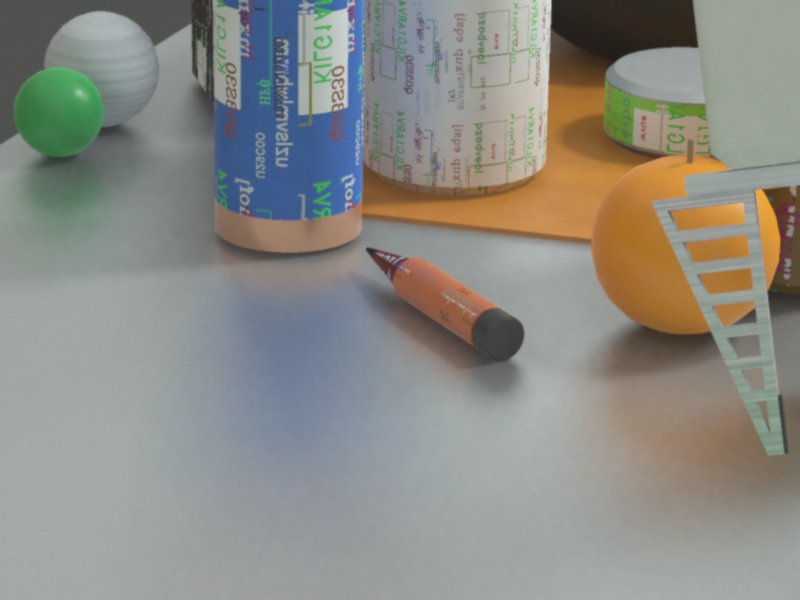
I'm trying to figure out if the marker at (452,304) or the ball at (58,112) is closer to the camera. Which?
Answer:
The marker
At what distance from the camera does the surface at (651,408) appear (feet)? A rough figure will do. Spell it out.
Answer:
Four feet
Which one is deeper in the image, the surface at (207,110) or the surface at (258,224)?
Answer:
The surface at (207,110)
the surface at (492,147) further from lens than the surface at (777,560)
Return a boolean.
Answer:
True
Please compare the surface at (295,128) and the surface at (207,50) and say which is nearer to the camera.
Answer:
The surface at (295,128)
